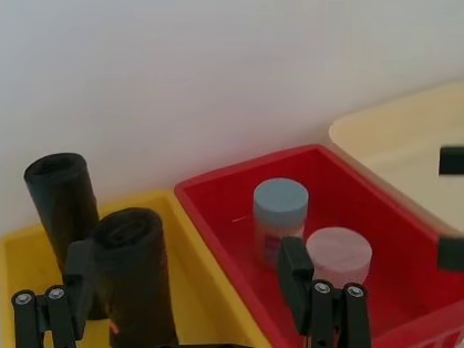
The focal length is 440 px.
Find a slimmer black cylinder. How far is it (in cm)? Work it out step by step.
Location: (57, 178)
Edge pixels: (40, 218), (94, 197)
Size in pixels = √((94 - 40)² + (218 - 197)²) = 58 px
True size ≈ 4.4 cm
Depth = focal length · true size / size in pixels = 440 · 4.4 / 58 = 33.4 cm
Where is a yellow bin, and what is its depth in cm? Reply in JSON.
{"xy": [212, 315], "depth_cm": 37.7}
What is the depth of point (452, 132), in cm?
57.5
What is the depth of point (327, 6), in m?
0.44
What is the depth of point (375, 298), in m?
0.40
